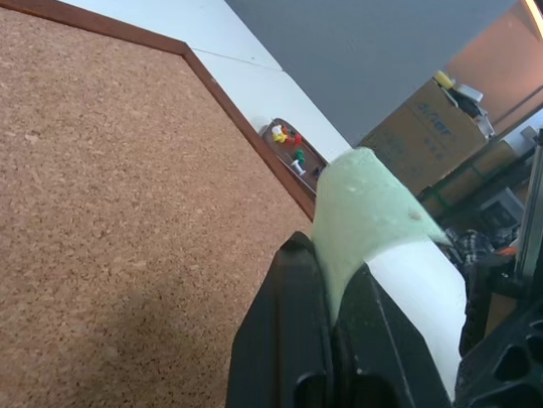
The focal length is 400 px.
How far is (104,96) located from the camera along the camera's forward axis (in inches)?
7.83

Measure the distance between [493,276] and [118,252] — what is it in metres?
0.131

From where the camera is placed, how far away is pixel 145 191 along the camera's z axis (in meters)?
0.174

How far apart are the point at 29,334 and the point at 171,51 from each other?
244 millimetres

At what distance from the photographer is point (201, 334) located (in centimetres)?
14.5

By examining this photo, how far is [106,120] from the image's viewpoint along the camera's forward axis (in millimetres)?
187

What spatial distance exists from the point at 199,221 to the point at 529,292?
0.135m

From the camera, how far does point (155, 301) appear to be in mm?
139

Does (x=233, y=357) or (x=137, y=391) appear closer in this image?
(x=233, y=357)

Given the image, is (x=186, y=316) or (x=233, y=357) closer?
(x=233, y=357)

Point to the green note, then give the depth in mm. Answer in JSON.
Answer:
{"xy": [365, 215], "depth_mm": 82}

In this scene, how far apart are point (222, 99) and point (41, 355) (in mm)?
238

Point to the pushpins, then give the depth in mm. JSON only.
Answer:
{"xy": [280, 137], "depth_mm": 349}

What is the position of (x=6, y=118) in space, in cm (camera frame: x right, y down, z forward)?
(-9.7, -3.1, 14.6)

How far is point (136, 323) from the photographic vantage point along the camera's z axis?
0.129m

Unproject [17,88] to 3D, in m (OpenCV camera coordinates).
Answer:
(-0.102, -0.046, 0.160)

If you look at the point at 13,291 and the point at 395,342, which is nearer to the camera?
the point at 395,342

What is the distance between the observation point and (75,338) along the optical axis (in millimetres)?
112

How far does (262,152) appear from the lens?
0.976ft
